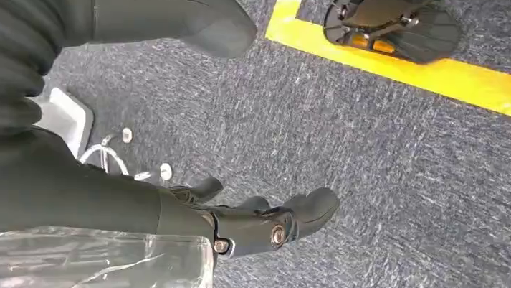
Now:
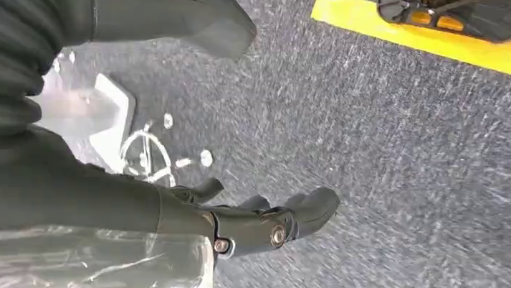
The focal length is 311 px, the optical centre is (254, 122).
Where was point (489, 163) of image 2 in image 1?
[418, 169]
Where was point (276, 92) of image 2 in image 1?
[233, 106]
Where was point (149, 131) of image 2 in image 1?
[107, 146]
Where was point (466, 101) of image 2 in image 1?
[399, 115]
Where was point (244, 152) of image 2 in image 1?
[203, 165]
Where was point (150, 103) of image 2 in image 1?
[108, 118]
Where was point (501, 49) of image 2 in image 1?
[424, 70]
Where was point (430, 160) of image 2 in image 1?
[371, 168]
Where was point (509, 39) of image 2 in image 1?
[430, 61]
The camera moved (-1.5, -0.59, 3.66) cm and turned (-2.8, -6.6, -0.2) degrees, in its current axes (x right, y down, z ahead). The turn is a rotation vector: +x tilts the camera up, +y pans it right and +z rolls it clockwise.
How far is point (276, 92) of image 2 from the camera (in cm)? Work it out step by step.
Same point in image 1: (233, 106)
Lens distortion: small
Corrected for the turn = (233, 106) rotated by (2.8, 6.6, 0.2) degrees = (269, 91)
Disparity in x = 269 - 276 = -7 px, too small to triangulate
Depth by eye ≈ 77.5 cm
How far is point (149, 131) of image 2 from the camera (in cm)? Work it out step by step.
Same point in image 1: (107, 146)
Lens distortion: small
Corrected for the turn = (107, 146) rotated by (2.8, 6.6, 0.2) degrees = (149, 130)
Disparity in y = 130 - 131 = -1 px, too small to triangulate
Depth by eye ≈ 111.3 cm
